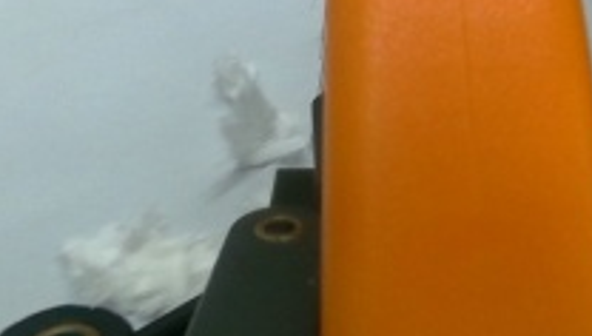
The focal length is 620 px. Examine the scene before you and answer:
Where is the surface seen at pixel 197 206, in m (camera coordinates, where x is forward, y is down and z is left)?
(0.244, 0.015, 0.037)

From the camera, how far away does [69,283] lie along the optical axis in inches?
8.60

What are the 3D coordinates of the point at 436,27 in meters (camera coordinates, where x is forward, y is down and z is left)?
(0.071, -0.016, -0.016)

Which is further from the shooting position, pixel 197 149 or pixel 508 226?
pixel 197 149

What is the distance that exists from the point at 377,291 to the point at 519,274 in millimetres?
15

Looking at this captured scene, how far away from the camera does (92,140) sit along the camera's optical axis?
0.881ft

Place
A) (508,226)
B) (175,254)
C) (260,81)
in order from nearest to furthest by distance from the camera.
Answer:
(508,226) < (175,254) < (260,81)

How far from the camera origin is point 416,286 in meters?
0.061

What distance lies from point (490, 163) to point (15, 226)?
0.694ft

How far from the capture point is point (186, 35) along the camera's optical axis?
0.327 m

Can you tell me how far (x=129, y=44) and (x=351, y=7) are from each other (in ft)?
0.868

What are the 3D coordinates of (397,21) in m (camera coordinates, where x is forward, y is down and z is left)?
(0.072, -0.017, -0.012)

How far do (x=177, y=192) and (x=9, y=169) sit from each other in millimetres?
67

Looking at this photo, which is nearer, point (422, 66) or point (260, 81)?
point (422, 66)

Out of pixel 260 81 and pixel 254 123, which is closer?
pixel 254 123

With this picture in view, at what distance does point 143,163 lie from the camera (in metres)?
0.260

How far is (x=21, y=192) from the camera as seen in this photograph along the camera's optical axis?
0.248 metres

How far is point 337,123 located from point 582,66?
0.029m

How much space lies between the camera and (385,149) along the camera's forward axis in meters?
0.066

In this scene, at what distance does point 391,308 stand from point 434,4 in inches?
1.41

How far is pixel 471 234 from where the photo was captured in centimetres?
6.2

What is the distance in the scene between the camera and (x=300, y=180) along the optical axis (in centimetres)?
10.6

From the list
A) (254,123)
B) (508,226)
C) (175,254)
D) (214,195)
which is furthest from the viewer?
(254,123)
